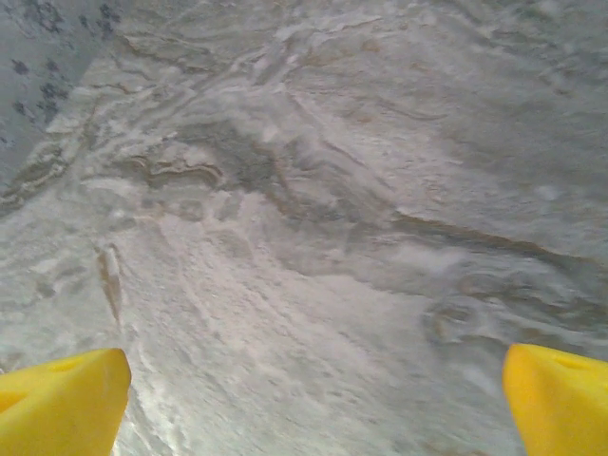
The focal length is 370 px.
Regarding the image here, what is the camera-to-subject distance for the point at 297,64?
289 millimetres

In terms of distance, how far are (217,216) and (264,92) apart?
0.107 meters

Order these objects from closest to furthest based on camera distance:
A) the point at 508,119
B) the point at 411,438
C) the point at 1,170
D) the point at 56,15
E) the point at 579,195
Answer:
the point at 411,438 → the point at 579,195 → the point at 508,119 → the point at 1,170 → the point at 56,15

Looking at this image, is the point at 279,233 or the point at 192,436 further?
the point at 279,233

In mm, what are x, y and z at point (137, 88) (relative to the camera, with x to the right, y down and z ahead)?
(-139, -113, 299)

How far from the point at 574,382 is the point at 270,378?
145 mm

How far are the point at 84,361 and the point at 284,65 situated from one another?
0.863 ft

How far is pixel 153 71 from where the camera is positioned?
30.6 cm

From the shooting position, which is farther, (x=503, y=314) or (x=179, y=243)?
(x=179, y=243)

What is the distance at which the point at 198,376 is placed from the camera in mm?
193

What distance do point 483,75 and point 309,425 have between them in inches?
9.88

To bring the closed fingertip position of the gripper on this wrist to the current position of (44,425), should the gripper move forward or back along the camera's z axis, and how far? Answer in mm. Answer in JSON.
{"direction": "back", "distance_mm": 26}

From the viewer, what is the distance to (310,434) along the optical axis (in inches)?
6.87

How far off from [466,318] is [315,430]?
0.305 feet

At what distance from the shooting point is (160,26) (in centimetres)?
33.3

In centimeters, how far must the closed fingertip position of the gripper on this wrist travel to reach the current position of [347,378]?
10.1

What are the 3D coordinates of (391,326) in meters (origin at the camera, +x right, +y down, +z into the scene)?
(0.043, 0.050, 0.192)

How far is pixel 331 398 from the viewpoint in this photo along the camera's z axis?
18.0 cm

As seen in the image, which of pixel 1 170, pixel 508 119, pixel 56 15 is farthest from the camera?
pixel 56 15

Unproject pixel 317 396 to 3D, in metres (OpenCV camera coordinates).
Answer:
(0.004, 0.082, 0.182)

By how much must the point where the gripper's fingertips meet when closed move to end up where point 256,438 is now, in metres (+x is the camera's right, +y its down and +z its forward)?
(-0.026, 0.065, 0.084)

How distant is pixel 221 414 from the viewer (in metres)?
0.183

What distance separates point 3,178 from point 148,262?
0.150m

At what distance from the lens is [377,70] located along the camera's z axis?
0.904ft

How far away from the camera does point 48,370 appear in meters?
0.078

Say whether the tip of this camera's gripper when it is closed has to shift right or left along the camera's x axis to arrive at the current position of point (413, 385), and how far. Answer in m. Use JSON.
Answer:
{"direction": "right", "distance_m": 0.049}

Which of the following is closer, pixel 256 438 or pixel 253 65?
pixel 256 438
